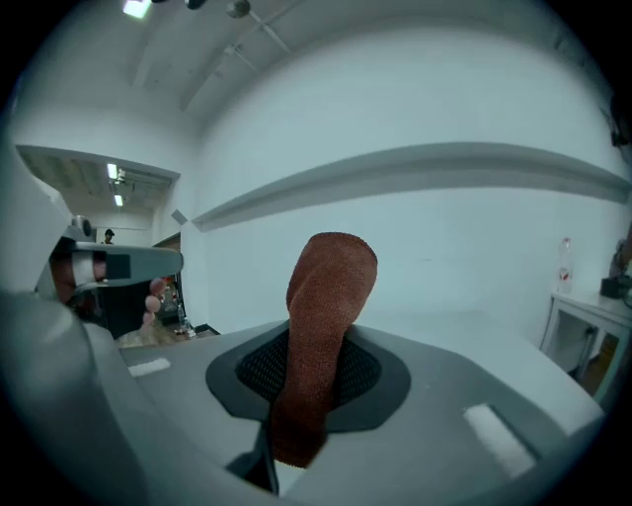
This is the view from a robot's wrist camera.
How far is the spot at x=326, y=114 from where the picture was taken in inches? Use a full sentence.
The spot at x=326, y=114 has a depth from the camera of 25.1 inches.
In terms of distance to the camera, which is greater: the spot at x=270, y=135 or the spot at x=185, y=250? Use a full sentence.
Of the spot at x=270, y=135 and the spot at x=185, y=250, the more distant from the viewpoint is the spot at x=185, y=250.
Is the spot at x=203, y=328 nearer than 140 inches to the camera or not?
yep
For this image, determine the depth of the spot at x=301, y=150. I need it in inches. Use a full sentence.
Looking through the camera, the spot at x=301, y=150 is about 27.9 inches away.
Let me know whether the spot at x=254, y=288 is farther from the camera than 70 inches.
nope
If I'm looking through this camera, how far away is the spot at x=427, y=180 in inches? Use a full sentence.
The spot at x=427, y=180 has a depth from the camera of 22.3 inches.
